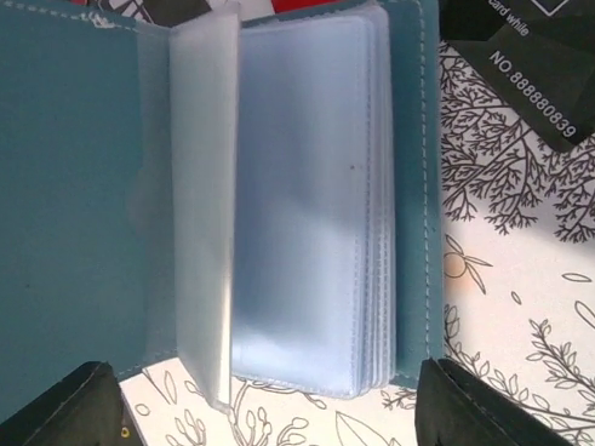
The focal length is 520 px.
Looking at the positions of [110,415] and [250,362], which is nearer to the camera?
[110,415]

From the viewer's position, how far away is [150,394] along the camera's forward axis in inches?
7.37

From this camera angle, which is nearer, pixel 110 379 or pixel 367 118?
pixel 110 379

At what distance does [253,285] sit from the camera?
13.5 cm

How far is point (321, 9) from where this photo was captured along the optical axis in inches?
5.68

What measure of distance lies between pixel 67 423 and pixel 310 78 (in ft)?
0.295

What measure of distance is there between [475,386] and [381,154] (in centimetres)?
6.0

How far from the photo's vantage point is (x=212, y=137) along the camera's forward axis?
0.117 meters

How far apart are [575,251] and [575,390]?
34mm

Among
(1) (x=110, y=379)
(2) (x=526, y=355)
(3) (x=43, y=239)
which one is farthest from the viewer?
(2) (x=526, y=355)

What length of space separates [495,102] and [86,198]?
103 mm

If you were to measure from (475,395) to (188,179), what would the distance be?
82mm

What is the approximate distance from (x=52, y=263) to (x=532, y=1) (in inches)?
5.10

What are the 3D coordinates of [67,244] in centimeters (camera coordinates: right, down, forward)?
(-5.4, 0.5, 11.8)

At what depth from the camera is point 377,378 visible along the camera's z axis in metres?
0.131

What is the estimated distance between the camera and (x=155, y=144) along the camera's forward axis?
13.4 centimetres

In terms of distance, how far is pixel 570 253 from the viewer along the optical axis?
129 millimetres

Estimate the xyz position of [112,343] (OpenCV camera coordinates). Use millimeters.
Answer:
(-47, 31, 130)

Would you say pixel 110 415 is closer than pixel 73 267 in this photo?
Yes

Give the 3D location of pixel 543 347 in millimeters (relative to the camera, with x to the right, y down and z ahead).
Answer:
(61, 31, 134)

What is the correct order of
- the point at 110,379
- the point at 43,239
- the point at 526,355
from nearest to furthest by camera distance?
the point at 110,379, the point at 43,239, the point at 526,355

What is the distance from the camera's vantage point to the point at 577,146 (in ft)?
0.412

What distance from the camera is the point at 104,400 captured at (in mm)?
86
